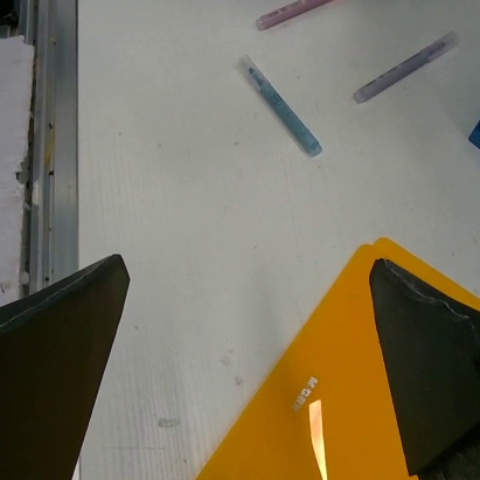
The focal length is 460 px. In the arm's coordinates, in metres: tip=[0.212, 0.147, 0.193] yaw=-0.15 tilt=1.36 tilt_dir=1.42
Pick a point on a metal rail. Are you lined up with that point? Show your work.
Metal rail: pixel (50, 108)
Where the gripper would land, going straight down: (256, 364)
Offset right in the picture ≈ -0.198 m
Offset up in the picture ≈ 0.235 m
Picture right, in the arm's axes = (cos(yaw), sin(yaw)) = (cos(-0.15), sin(-0.15)) = (0.989, -0.149)
Picture up, in the arm's axes = (-sin(yaw), cos(yaw)) = (0.149, 0.989)
Move = offset right × picture right + offset up × picture up = -0.198 × (0.989, -0.149) + 0.235 × (0.149, 0.989) = (-0.161, 0.262) m
New position = tip + move = (0.212, 0.147) + (-0.161, 0.262) = (0.051, 0.409) m
Length of the move = √((-0.161)² + 0.262²) = 0.308 m
Lined up (within 0.02 m)? 0.308 ≥ 0.02, so no
